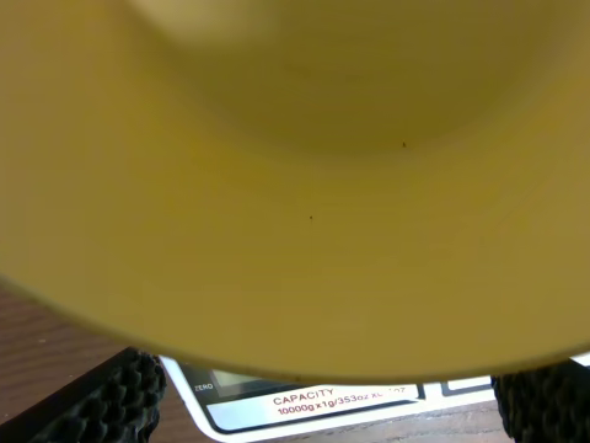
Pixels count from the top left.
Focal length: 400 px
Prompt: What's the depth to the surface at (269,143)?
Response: approx. 0.069 metres

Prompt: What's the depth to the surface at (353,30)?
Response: approx. 0.071 metres

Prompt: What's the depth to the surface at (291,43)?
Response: approx. 0.072 metres

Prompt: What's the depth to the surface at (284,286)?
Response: approx. 0.048 metres

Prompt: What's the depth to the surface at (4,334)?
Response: approx. 0.146 metres

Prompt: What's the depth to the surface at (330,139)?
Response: approx. 0.070 metres

